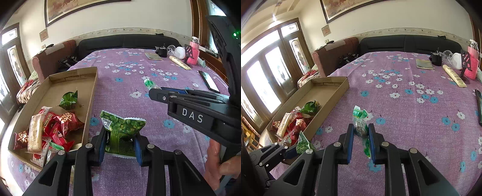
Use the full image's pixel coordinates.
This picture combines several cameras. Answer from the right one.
**How far is the brown sofa @ <334, 56> from me, looking through this camera in mm?**
1286 mm

**Tell me how far it is between point <341, 158> and the brown sofa @ <334, 56>. Measure in mm.**
1498 mm

**What's the distance from my viewpoint to point <341, 158> in mm?**
65 mm

**Which is nearer to the camera, would you say: the notebook @ <424, 64> or point <298, 70>?**
The notebook @ <424, 64>

**How much distance separates the camera from point <391, 50> in mm?**
1232 mm

**Estimate the camera's range to point <343, 25>. Measure in mm.**
1531 mm

**Work out how far point <308, 137> is from the camera's viewpoint. Measure in mm.**
172 mm

